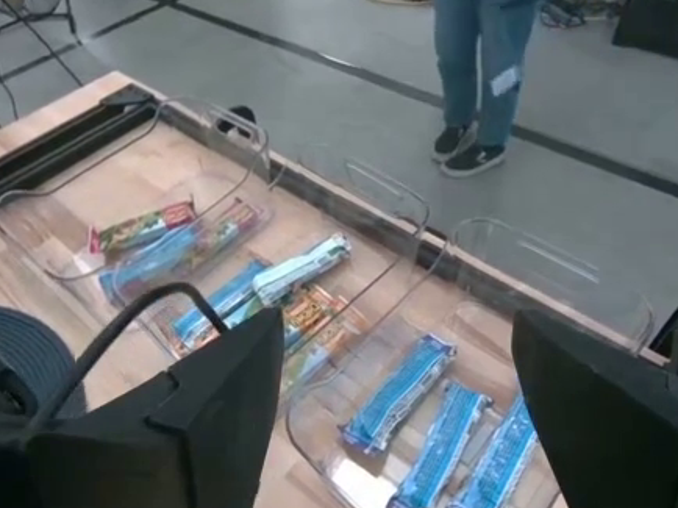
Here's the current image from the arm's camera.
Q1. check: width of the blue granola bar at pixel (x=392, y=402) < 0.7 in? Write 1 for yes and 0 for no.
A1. 0

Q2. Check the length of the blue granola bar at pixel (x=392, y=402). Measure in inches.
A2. ~5.0 in.

